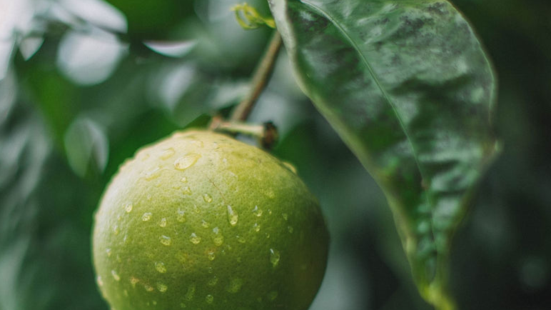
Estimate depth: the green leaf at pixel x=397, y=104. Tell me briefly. Somewhere near 208 millimetres.
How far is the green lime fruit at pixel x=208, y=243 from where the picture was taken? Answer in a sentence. The depth is 243 millimetres.
